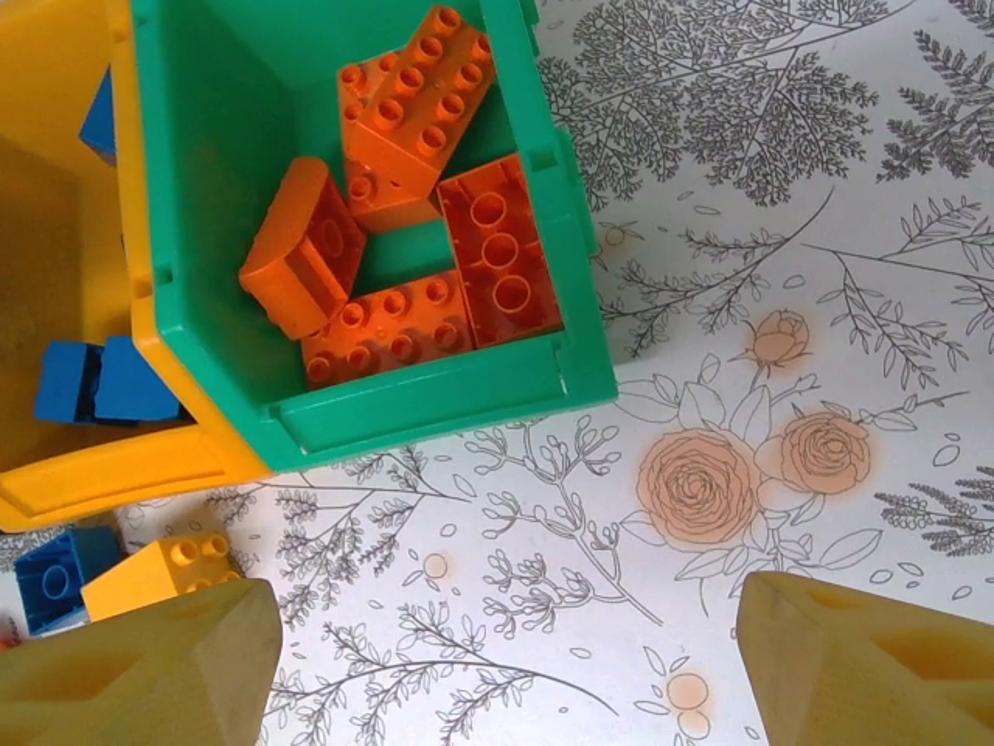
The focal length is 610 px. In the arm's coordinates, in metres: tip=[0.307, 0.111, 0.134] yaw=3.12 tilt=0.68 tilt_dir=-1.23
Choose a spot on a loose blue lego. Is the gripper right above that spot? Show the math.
Loose blue lego: pixel (55, 575)
Spot straight below the gripper: (603, 540)
Error right in the picture ≈ -0.219 m
Error up in the picture ≈ -0.013 m
Picture right, in the arm's axes = (cos(yaw), sin(yaw)) = (cos(3.12), sin(3.12)) = (-1.000, 0.022)
Picture up, in the arm's axes = (-sin(yaw), cos(yaw)) = (-0.022, -1.000)
Move = error right × picture right + error up × picture up = -0.219 × (-1.000, 0.022) + (-0.013) × (-0.022, -1.000) = (0.219, 0.008) m
Goal = tip + move = (0.307, 0.111) + (0.219, 0.008) = (0.526, 0.119) m
Distance to move = √(0.219² + 0.008²) = 0.219 m
Lined up (within 0.02 m)? 0.219 ≥ 0.02, so no
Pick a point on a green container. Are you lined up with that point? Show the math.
Green container: pixel (418, 407)
Spot straight below the gripper: (603, 540)
Error right in the picture ≈ -0.051 m
Error up in the picture ≈ 0.044 m
Picture right, in the arm's axes = (cos(yaw), sin(yaw)) = (cos(3.12), sin(3.12)) = (-1.000, 0.022)
Picture up, in the arm's axes = (-sin(yaw), cos(yaw)) = (-0.022, -1.000)
Move = error right × picture right + error up × picture up = -0.051 × (-1.000, 0.022) + 0.044 × (-0.022, -1.000) = (0.050, -0.045) m
Goal = tip + move = (0.307, 0.111) + (0.050, -0.045) = (0.357, 0.066) m
Distance to move = √(0.050² + (-0.045)²) = 0.067 m
Lined up (within 0.02 m)? 0.067 ≥ 0.02, so no
